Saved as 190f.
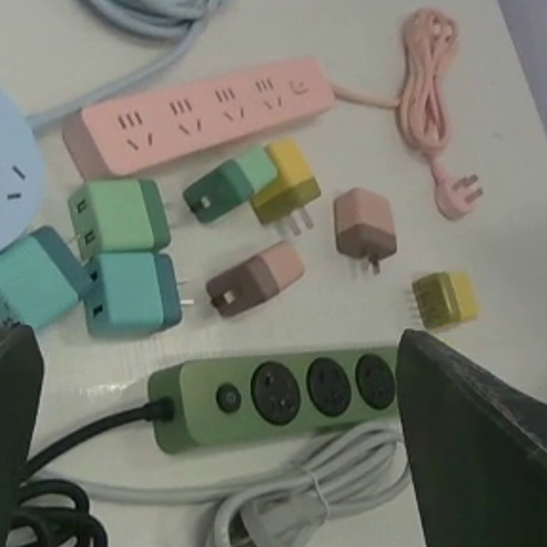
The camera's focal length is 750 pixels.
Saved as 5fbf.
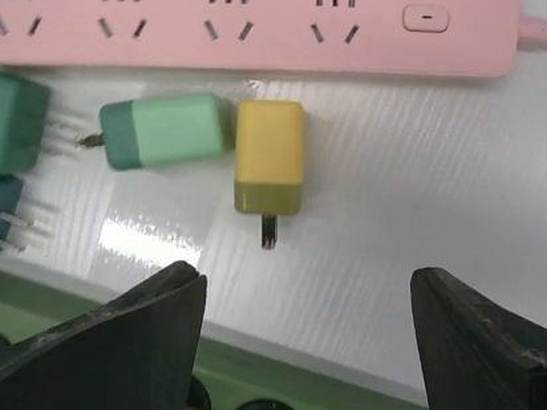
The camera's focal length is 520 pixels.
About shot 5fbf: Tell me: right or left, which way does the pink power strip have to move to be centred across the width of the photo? right
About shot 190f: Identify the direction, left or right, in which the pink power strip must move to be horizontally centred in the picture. right
